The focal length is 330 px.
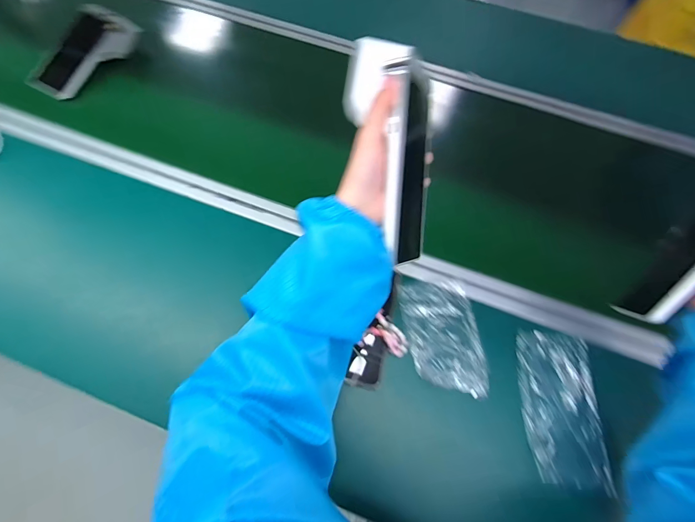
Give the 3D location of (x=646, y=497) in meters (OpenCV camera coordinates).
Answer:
(0.282, 0.223, 0.310)

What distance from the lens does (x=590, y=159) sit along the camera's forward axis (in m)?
0.775

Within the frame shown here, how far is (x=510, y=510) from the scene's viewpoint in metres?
0.375

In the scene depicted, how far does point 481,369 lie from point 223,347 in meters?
0.325

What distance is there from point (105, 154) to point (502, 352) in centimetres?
70.0

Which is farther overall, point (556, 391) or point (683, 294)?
point (556, 391)

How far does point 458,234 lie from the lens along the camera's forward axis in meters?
1.173

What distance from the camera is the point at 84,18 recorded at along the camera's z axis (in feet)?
2.006

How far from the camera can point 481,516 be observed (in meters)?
0.376

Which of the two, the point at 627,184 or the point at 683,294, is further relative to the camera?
the point at 627,184

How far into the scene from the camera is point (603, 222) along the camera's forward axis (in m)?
0.806

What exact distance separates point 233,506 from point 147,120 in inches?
29.97

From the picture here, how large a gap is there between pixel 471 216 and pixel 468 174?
144 millimetres

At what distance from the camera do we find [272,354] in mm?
267

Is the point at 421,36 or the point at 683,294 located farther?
the point at 421,36

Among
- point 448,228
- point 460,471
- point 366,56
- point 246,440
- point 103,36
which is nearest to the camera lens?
point 246,440

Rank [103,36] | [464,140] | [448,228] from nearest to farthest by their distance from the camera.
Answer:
[103,36] → [464,140] → [448,228]

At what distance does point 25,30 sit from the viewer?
105.8cm

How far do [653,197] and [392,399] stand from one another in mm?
692

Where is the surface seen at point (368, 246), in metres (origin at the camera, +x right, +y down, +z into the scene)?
(0.017, -0.012, 0.262)

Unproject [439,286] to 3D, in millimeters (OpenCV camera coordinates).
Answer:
(134, 38, 479)

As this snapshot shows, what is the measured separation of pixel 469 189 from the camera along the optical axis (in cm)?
109.5

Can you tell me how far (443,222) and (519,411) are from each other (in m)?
0.847
